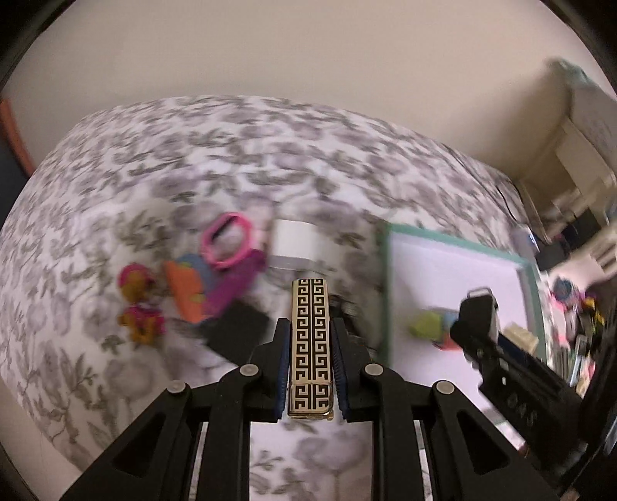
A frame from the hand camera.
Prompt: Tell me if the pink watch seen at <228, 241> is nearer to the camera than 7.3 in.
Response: Nope

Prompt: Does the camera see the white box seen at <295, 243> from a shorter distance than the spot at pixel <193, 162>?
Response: Yep

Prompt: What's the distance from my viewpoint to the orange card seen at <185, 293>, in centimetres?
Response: I'd estimate 19 cm.

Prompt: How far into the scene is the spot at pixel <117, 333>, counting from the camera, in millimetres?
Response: Approximately 180 mm.

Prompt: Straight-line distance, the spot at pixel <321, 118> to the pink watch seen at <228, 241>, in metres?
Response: approx 0.30 m

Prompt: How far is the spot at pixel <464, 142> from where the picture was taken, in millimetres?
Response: The camera is 419 mm from the spot at pixel <464, 142>.

